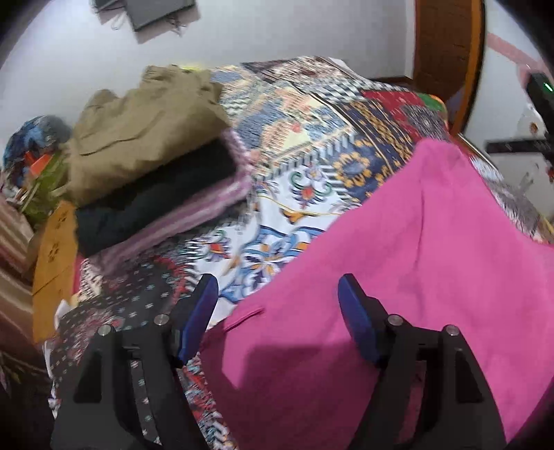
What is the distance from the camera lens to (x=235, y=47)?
103.7 centimetres

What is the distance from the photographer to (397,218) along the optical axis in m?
0.133

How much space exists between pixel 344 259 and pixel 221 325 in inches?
3.30

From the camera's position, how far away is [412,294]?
0.334 feet

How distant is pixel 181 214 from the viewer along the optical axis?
22.9cm

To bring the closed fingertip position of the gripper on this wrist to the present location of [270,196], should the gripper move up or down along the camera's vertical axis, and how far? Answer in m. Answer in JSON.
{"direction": "up", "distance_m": 0.064}

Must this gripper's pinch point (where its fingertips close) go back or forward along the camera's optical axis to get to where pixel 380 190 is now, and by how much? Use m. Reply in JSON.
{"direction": "forward", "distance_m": 0.024}

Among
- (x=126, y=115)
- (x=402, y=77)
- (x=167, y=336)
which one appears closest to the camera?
(x=167, y=336)

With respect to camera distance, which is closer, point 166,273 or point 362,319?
point 362,319

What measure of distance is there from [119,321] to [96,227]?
0.111m

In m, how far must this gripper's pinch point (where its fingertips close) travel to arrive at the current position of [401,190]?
0.116

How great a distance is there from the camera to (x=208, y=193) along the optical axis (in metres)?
0.230

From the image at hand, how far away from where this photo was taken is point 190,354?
0.066 meters

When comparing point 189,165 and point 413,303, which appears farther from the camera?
point 189,165

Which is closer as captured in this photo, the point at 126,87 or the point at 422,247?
the point at 422,247

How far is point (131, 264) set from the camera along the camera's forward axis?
244 mm

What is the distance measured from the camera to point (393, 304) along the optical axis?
10.3 cm

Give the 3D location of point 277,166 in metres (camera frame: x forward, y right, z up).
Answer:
(0.235, -0.001, 0.065)

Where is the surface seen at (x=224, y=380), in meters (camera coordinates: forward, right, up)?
(0.085, -0.028, -0.081)

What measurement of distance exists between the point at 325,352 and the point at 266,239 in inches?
4.93

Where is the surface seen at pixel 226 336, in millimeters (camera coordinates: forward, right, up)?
(103, -28, -62)

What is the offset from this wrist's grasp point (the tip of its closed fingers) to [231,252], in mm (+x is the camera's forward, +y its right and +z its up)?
(106, -53, 2)

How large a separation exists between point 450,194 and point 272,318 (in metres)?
0.166

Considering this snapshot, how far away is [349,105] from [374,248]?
23.1 cm

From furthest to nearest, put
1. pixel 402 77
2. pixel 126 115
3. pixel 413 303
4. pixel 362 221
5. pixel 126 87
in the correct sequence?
1. pixel 402 77
2. pixel 126 87
3. pixel 126 115
4. pixel 362 221
5. pixel 413 303

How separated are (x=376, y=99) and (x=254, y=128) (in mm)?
209

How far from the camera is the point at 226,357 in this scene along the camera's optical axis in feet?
0.310
